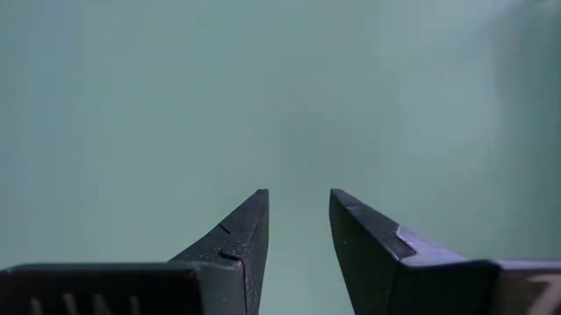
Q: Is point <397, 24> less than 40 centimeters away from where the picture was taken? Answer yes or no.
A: yes
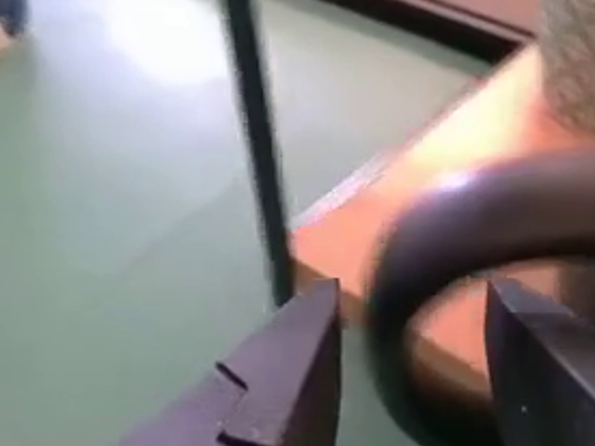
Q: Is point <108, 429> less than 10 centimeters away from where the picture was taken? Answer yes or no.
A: no
